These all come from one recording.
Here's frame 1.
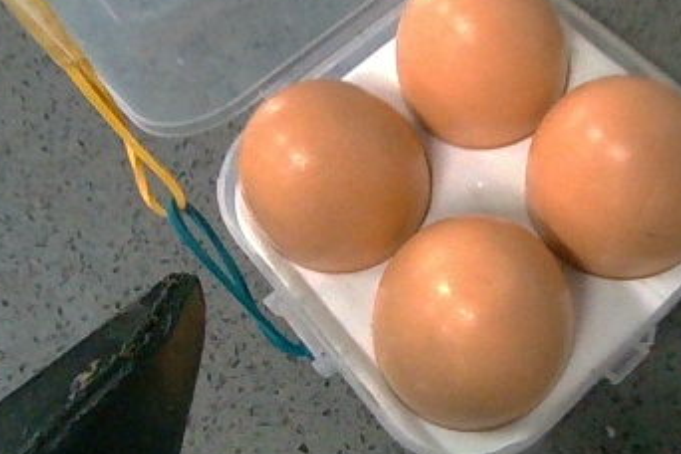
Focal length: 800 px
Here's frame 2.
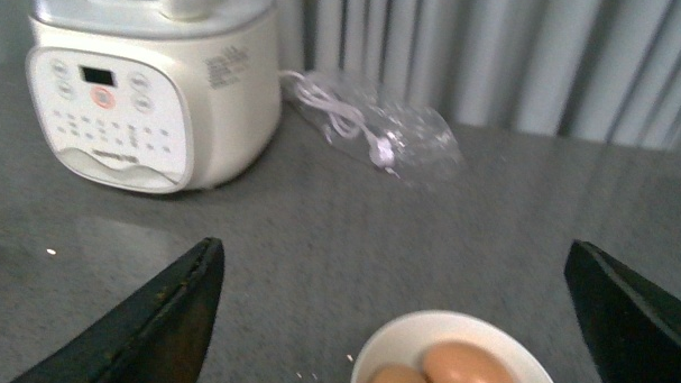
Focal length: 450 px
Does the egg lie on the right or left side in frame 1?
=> right
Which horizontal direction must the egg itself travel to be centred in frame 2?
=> left
